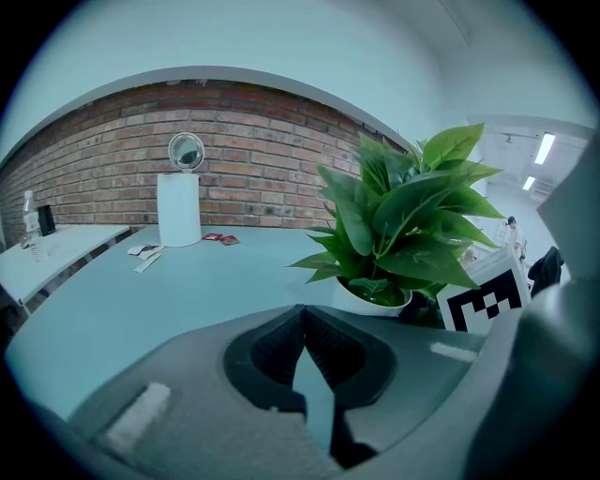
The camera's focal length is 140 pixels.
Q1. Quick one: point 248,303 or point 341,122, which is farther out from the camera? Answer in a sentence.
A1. Point 341,122 is further away.

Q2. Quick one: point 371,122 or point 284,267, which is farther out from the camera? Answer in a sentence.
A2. Point 371,122 is further away.

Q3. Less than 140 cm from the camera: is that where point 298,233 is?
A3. yes

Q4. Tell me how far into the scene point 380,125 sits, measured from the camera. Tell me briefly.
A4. About 58.7 cm from the camera.

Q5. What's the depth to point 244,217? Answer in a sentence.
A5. It's roughly 62.0 cm from the lens.

